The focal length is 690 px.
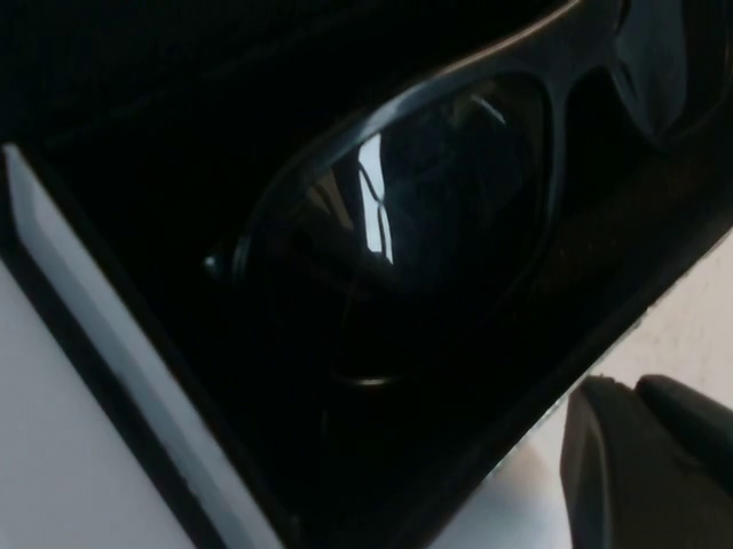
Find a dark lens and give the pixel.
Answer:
(441,219)

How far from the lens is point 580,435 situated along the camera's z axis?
106 mm

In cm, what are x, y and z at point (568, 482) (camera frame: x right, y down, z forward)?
(3.4, 3.1, 11.4)

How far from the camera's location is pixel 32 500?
0.092 m

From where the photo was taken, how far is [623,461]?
0.085 metres

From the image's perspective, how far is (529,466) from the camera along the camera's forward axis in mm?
125

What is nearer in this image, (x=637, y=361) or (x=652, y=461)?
(x=652, y=461)

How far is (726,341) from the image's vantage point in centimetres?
15.1

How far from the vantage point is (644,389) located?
10.6cm

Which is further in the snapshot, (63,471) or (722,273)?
(722,273)

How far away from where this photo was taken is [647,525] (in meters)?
0.071

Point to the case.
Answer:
(139,379)

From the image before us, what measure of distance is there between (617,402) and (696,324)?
6.1 centimetres

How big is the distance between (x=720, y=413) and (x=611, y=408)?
14 millimetres

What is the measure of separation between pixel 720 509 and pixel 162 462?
7.2 cm

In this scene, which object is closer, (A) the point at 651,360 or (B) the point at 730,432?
(B) the point at 730,432

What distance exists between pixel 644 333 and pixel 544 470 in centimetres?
3.8

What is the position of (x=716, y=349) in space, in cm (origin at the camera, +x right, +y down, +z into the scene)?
(7.6, 1.3, 15.0)

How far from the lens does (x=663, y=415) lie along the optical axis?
0.317ft
